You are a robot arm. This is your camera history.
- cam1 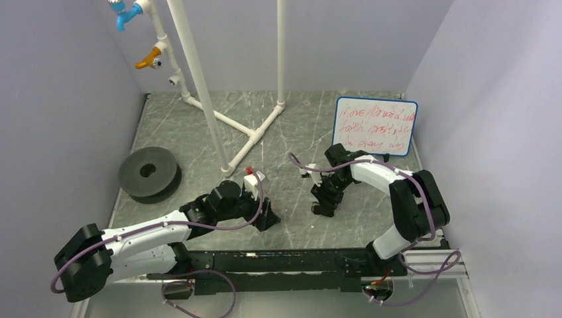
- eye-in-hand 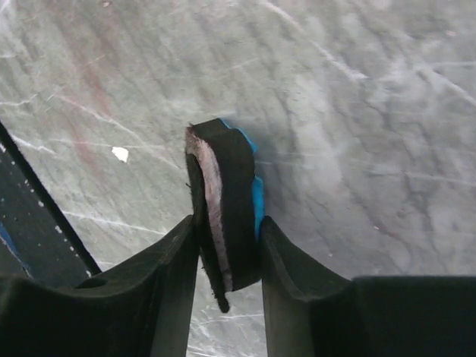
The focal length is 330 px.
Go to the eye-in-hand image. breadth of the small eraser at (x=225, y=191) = 3cm.
